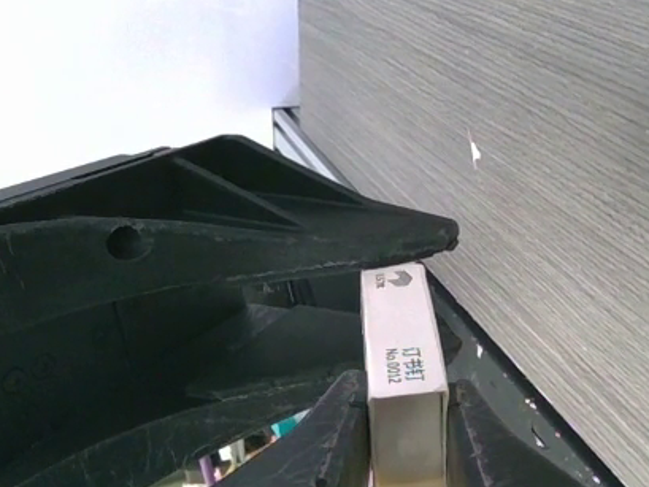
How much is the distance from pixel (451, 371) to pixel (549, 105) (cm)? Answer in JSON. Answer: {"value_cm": 20.1}
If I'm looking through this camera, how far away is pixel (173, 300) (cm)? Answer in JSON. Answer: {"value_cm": 20.6}
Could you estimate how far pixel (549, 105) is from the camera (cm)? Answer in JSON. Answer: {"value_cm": 31.2}
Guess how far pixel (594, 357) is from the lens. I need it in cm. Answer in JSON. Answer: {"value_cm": 30.4}
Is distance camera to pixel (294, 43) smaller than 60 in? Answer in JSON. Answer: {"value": true}
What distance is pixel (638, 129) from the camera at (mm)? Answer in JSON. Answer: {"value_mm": 258}
